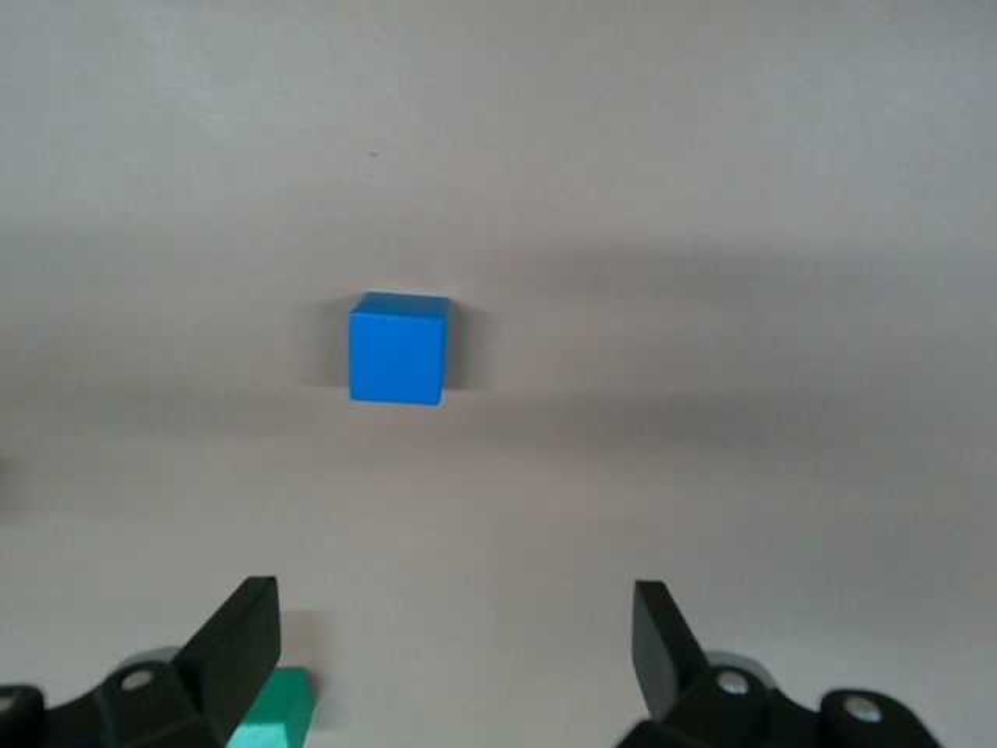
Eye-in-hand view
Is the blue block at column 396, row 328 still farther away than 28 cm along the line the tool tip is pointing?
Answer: No
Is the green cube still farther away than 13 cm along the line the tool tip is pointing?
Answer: Yes
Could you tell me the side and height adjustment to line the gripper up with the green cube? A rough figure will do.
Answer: 14 cm left, then 20 cm down
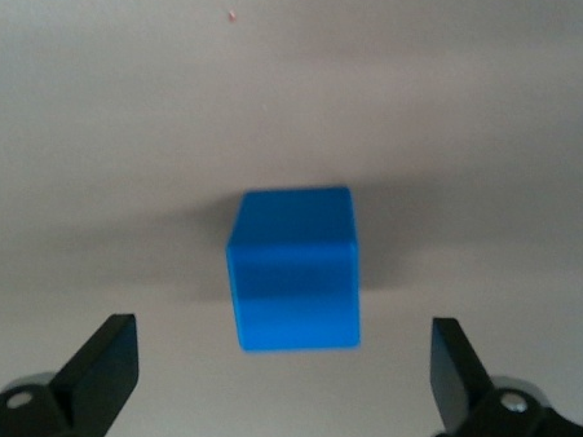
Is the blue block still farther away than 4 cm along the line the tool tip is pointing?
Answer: No
